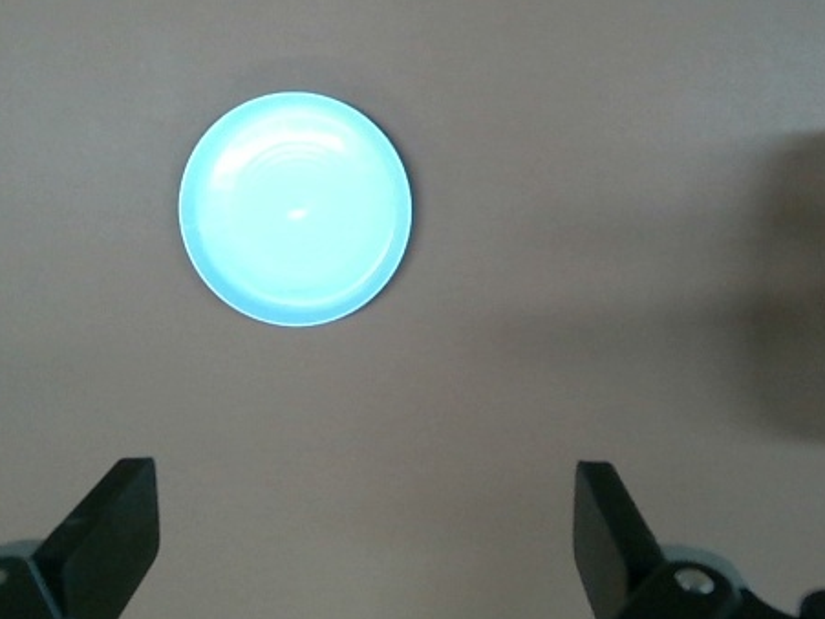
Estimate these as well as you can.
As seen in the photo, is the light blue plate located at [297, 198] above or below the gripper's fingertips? above
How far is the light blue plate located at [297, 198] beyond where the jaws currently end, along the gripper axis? 41.3 cm
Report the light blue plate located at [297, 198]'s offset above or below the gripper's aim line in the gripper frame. up: 5.4 cm
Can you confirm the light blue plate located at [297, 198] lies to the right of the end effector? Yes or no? no
